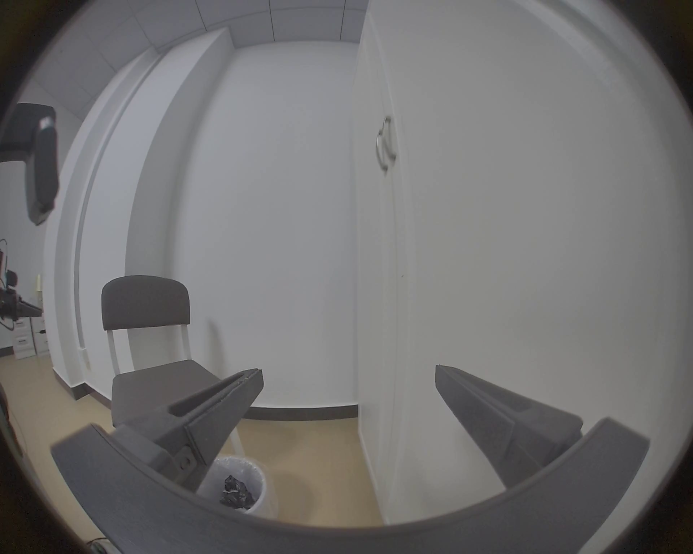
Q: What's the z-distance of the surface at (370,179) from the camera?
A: 48.7 cm
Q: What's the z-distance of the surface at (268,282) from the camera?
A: 87.3 cm
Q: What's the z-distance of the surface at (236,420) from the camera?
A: 6.3 cm
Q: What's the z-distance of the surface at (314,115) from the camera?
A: 90.9 cm
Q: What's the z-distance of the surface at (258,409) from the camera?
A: 84.1 cm
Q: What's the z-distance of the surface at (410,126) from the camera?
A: 24.5 cm
